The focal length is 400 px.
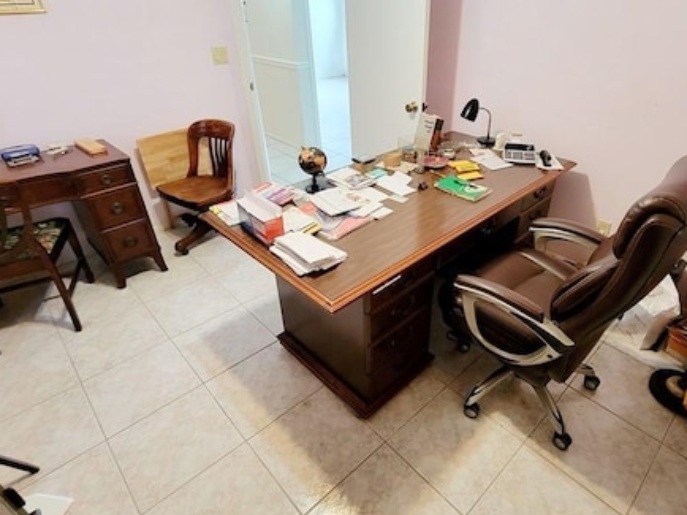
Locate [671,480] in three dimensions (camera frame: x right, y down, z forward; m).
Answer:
(1.24, 0.84, 1.35)

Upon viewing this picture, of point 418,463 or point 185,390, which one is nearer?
point 418,463

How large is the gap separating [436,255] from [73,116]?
2.35m

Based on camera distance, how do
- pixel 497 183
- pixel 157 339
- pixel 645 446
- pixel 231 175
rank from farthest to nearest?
pixel 231 175, pixel 157 339, pixel 497 183, pixel 645 446

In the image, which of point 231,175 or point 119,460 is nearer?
point 119,460

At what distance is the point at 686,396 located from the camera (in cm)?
154

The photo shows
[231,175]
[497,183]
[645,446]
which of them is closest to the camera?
[645,446]

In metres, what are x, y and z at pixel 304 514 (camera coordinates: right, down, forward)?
(-0.12, 0.90, 1.43)

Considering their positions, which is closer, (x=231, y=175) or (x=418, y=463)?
(x=418, y=463)

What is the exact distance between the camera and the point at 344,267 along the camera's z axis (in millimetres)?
1342

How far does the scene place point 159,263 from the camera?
2762 mm

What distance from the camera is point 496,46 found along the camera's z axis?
7.53 ft

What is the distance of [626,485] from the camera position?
136 cm

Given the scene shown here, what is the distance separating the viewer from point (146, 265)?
9.40 ft

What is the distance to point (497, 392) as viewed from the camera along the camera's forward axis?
177 cm

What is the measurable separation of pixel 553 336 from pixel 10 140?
9.59ft

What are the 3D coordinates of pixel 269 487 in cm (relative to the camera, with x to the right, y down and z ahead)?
(-26, 85, 152)

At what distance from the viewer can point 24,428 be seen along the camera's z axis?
1831 millimetres

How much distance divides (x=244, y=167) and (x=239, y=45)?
0.89m

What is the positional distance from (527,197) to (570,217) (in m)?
0.64

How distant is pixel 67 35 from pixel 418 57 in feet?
6.50

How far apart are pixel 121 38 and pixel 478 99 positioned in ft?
7.29

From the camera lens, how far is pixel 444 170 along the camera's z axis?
2.02 m
